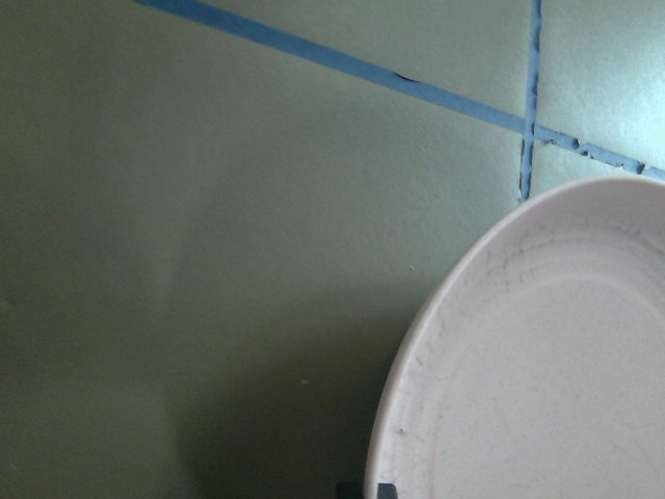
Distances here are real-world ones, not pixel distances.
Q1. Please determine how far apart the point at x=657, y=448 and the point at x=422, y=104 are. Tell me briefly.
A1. Roughly 20.9 cm in a straight line.

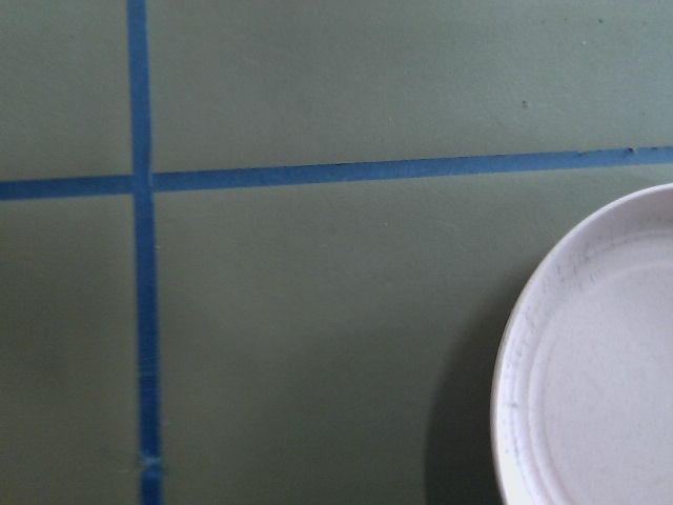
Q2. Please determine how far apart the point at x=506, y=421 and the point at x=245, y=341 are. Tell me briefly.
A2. Roughly 12.9 cm in a straight line.

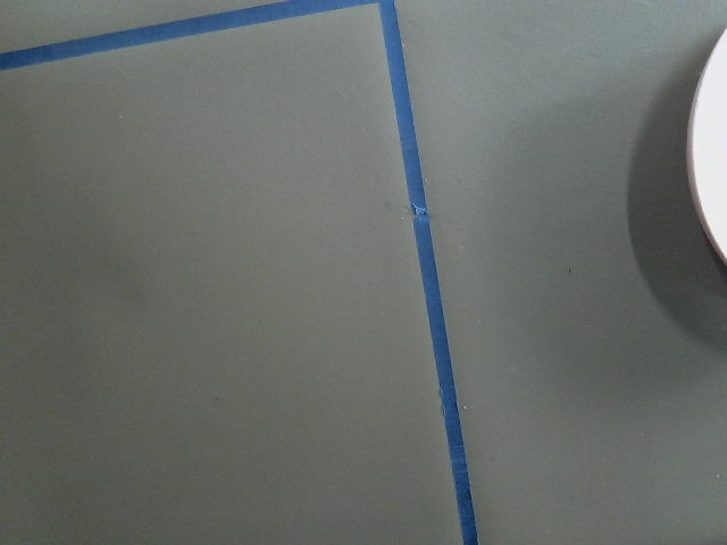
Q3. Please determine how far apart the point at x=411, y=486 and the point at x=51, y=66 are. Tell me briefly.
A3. Roughly 35.0 cm in a straight line.

